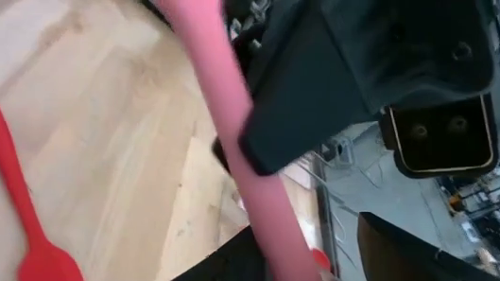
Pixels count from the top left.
1. Along the approach axis only, how far from the fingertips to the red spatula near (x=48, y=270)? Answer in a sentence.
Projected onto the approach axis, the distance from the fingertips to the red spatula near (x=48, y=270) comes to 4.0 inches.
2. The red spatula near (x=48, y=270), left of the hand or right of it? Answer in a sentence.
The side of the gripper that the red spatula near (x=48, y=270) is on is the left.
3. Vertically, in the gripper's view, how far is the red spatula near (x=48, y=270) from the jaws' center line? Answer in a sentence.
The up/down offset of the red spatula near (x=48, y=270) from the tool axis, in the end effector's frame, is 4.0 inches down.
